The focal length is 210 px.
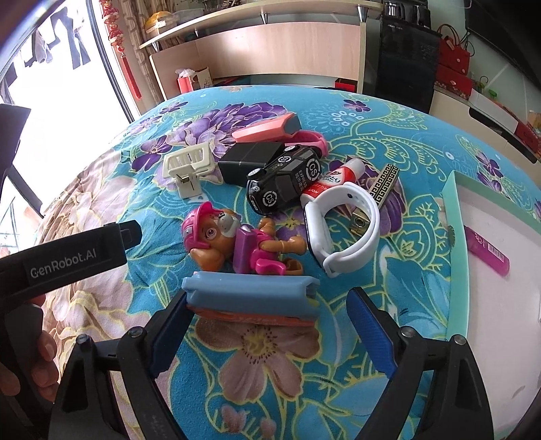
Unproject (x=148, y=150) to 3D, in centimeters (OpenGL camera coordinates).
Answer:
(-17.7, 12.0, -24.9)

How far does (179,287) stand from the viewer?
0.13 meters

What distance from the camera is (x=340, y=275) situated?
0.13 m

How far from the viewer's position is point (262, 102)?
0.964ft

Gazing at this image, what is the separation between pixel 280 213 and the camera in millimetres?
163

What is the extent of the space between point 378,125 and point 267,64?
4.378 ft

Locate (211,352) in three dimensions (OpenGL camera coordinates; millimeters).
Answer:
(-35, -72, -107)

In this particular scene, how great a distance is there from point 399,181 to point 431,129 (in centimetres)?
16.3

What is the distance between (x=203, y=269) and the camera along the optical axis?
0.12 m

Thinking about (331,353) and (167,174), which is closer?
(331,353)

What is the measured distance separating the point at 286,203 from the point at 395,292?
0.10 m

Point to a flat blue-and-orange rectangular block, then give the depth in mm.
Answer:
(250,288), 93 mm

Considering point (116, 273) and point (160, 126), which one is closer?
point (116, 273)

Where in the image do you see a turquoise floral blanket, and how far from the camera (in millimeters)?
(389, 135), 210 millimeters

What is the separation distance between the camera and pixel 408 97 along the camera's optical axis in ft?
2.51

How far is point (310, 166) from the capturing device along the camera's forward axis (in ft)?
0.50

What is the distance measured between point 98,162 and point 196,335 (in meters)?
0.34

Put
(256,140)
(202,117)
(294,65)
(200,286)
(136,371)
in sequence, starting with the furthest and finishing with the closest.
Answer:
(294,65) → (202,117) → (256,140) → (200,286) → (136,371)

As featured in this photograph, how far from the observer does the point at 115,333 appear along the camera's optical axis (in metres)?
0.11

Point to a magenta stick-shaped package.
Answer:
(489, 251)
